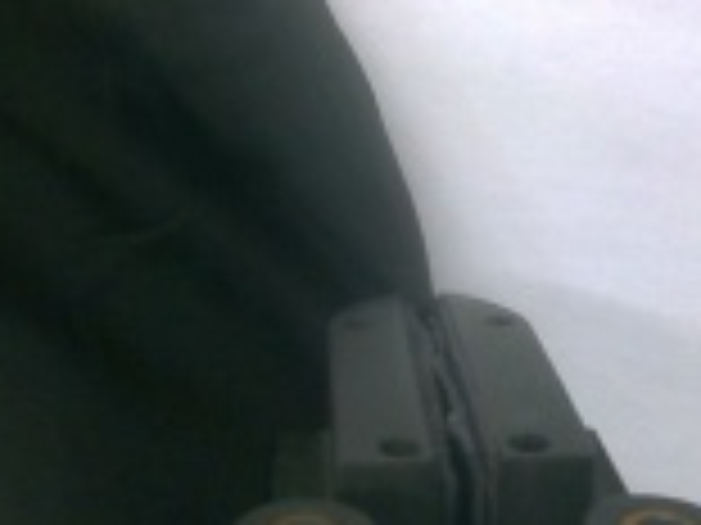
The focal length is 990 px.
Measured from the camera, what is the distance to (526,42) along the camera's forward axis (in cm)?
15.8

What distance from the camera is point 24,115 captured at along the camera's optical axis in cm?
17.8

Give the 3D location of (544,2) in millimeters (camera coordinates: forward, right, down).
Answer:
(159, 31, -41)

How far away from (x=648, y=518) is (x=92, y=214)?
0.409 feet

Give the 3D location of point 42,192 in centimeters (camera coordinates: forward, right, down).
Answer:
(17.5, -5.5, -1.2)

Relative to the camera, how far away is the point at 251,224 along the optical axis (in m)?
0.167

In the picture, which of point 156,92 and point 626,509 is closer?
point 626,509

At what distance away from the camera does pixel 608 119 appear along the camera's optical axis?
0.151 metres

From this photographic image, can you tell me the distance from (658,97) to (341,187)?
51 millimetres

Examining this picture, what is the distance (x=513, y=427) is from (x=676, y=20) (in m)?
0.095

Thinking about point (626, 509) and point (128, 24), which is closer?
point (626, 509)

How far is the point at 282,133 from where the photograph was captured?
165 millimetres

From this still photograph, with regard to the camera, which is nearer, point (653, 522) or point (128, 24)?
point (653, 522)

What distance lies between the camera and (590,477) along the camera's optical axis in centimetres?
7.8

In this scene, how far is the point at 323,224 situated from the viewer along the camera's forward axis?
162 millimetres

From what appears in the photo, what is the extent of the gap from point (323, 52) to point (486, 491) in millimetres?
103

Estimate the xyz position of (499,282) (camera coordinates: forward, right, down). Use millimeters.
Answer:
(150, 23, 3)

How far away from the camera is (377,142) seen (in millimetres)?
161

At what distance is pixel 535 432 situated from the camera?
0.081 m

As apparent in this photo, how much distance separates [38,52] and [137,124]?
25 mm
